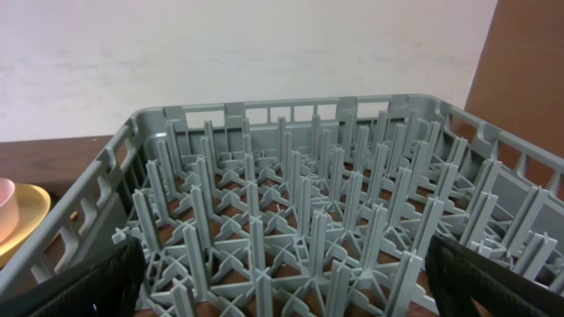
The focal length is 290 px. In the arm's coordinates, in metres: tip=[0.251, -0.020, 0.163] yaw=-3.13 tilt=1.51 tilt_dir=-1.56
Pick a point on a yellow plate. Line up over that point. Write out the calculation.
Yellow plate: pixel (33, 199)
Spot straight below the gripper: below the picture
Offset right in the picture ~ -0.335 m
Offset up in the picture ~ 0.241 m
Picture right, in the arm's axes = (cos(yaw), sin(yaw)) = (cos(-3.13), sin(-3.13)) = (-1.000, -0.012)
Picture up, in the arm's axes = (-sin(yaw), cos(yaw)) = (0.012, -1.000)
Move = offset right * picture right + offset up * picture up = -0.335 * (-1.000, -0.012) + 0.241 * (0.012, -1.000) = (0.338, -0.237) m
New position = tip + move = (0.251, -0.020) + (0.338, -0.237) = (0.589, -0.257) m
Length of the move = sqrt(0.338**2 + (-0.237)**2) = 0.413 m
Already lined up (within 0.02 m)? 0.413 >= 0.02, so no
